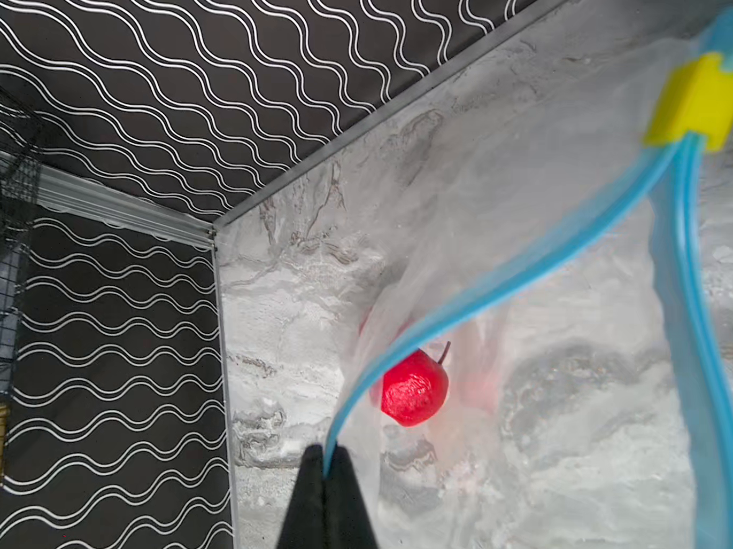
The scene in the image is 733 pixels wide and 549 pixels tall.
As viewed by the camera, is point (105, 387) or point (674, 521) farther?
point (105, 387)

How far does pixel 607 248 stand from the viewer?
0.33m

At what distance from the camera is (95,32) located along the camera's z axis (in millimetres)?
326

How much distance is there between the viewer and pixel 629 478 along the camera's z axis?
0.990 ft

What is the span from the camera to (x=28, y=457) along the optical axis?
1.183 feet

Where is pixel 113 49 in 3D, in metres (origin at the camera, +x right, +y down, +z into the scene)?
(-0.267, -0.222, 0.345)

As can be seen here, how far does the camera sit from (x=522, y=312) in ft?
1.17

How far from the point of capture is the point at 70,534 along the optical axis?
0.37 meters

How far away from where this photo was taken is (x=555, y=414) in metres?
0.33

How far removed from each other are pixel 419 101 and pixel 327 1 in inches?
5.88

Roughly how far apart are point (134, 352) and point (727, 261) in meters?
0.65

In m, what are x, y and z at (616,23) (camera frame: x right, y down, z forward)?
(0.233, -0.222, 0.356)

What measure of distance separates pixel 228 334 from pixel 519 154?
0.46 metres

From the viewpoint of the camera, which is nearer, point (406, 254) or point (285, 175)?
point (406, 254)

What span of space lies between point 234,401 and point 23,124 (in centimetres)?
42.6

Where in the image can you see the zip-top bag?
(520, 185)

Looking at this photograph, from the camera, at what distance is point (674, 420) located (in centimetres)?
29.5

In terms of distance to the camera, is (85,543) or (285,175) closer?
(85,543)
